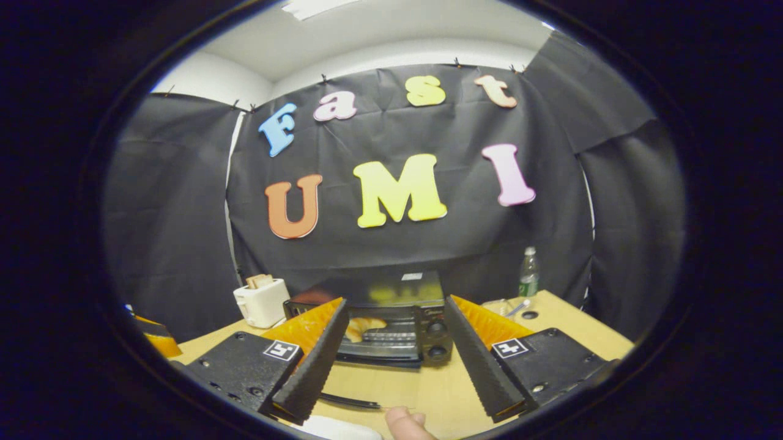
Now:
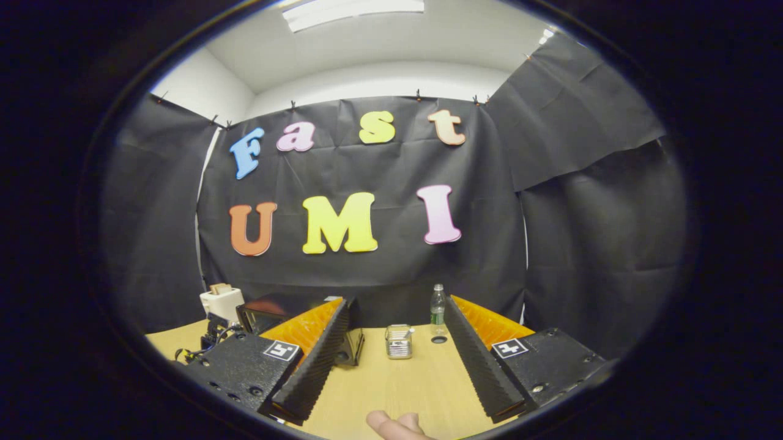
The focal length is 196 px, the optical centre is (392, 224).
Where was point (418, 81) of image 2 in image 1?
[451, 53]
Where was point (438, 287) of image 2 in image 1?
[529, 251]
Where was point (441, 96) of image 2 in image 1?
[480, 64]
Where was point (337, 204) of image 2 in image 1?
[395, 168]
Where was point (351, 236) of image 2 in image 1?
[415, 202]
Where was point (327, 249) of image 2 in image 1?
[388, 220]
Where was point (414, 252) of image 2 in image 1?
[488, 216]
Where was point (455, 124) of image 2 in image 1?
[503, 89]
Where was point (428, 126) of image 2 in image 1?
[477, 90]
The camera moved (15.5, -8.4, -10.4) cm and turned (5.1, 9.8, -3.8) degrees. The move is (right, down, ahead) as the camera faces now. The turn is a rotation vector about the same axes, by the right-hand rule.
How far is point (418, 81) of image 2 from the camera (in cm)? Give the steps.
In image 1: (451, 53)
Lens distortion: too large to triangulate
Depth by eye: about 107.1 cm
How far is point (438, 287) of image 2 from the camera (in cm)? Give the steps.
In image 1: (529, 251)
Lens distortion: too large to triangulate
Depth by eye: about 64.1 cm
